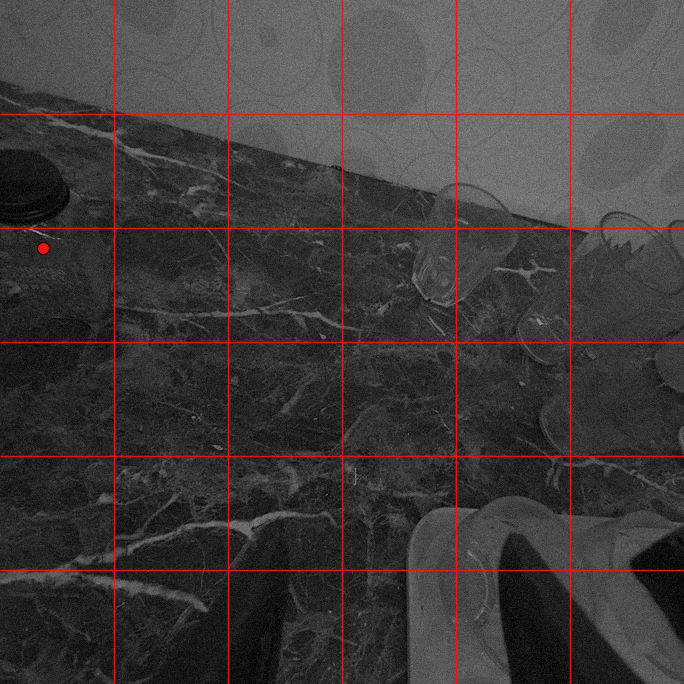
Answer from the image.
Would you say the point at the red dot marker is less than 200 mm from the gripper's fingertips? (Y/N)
N
